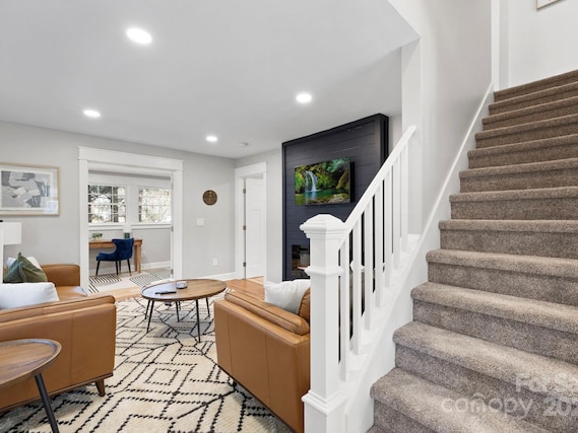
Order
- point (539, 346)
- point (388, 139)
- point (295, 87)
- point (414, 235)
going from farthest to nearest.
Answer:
point (388, 139), point (295, 87), point (414, 235), point (539, 346)

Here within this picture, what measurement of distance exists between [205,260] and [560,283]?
4991 mm

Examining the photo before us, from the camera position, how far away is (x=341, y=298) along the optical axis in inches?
54.2

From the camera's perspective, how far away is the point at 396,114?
3411 millimetres

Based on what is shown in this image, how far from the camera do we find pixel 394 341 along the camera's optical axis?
157cm

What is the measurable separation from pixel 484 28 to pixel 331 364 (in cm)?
341

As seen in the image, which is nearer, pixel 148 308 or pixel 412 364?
pixel 412 364

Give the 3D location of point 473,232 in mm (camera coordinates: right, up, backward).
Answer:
(1205, -106, -1924)

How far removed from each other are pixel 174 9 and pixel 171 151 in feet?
11.8

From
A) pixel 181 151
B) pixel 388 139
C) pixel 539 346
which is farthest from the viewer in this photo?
pixel 181 151

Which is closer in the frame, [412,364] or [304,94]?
[412,364]

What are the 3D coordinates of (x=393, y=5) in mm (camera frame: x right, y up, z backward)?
(599, 1206, -1697)

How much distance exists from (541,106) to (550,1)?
218 centimetres

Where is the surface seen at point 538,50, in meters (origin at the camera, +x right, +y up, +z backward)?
(3.03, 2.02, -3.56)

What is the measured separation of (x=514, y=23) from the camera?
3.75 metres

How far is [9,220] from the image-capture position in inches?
146

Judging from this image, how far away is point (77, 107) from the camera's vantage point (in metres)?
3.25

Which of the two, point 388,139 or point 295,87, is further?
point 388,139

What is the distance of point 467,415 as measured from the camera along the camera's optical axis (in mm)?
1188

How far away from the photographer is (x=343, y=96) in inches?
116

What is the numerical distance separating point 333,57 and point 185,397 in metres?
2.60

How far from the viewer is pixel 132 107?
10.6ft

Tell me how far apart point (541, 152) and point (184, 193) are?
188 inches
